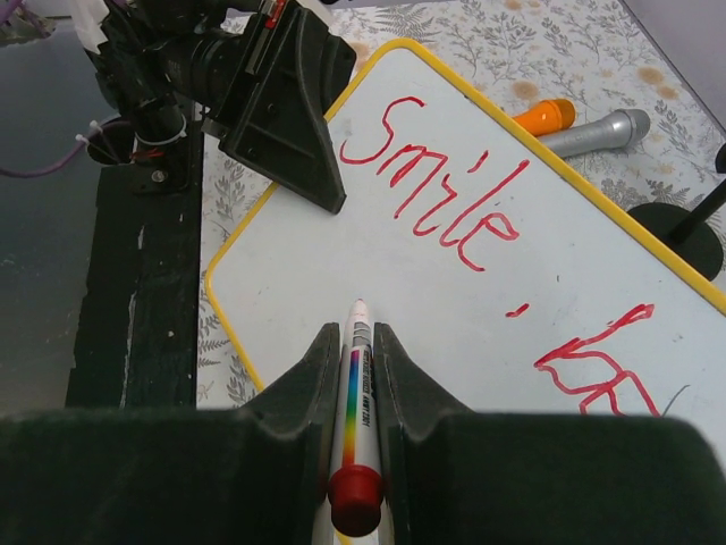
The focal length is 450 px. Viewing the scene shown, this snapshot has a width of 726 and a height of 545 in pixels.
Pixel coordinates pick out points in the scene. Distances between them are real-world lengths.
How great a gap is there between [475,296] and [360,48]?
1.992ft

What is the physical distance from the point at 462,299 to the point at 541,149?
0.08 meters

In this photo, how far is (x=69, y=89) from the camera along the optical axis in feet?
2.10

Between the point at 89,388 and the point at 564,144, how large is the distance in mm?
600

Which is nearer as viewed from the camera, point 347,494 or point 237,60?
point 347,494

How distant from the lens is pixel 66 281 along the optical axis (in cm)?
48.6

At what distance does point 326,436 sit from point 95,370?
1.455ft

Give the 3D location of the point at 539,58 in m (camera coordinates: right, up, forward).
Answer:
(0.273, 0.340, 0.685)

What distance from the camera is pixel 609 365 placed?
0.589ft

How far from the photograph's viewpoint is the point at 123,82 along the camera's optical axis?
0.47m

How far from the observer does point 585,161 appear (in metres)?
0.58

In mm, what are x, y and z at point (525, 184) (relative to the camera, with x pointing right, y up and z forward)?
(76, 43, 207)

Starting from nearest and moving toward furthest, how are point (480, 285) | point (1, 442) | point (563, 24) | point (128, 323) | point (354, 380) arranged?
point (1, 442), point (354, 380), point (480, 285), point (128, 323), point (563, 24)

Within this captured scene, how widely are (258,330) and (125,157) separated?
1.442 ft

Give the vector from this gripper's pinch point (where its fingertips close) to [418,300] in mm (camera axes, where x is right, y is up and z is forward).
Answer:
(29, 8, 77)

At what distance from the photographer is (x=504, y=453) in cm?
3.3

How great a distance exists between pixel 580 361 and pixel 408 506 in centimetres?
15.3

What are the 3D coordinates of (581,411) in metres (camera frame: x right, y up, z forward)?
(0.090, -0.055, 0.182)

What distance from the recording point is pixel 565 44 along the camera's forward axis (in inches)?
27.72

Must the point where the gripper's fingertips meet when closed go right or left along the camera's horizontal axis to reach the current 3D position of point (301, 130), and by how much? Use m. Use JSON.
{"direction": "left", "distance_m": 0.036}

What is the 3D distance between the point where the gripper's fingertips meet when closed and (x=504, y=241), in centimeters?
9.7

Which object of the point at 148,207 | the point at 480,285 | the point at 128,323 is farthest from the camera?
the point at 148,207

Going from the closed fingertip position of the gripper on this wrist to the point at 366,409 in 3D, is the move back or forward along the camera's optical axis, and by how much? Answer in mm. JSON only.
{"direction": "back", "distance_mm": 51}

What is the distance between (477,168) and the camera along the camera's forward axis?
22.0 cm

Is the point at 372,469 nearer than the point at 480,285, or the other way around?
the point at 372,469

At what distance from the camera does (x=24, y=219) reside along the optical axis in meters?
0.53

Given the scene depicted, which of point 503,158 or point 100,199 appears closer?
point 503,158
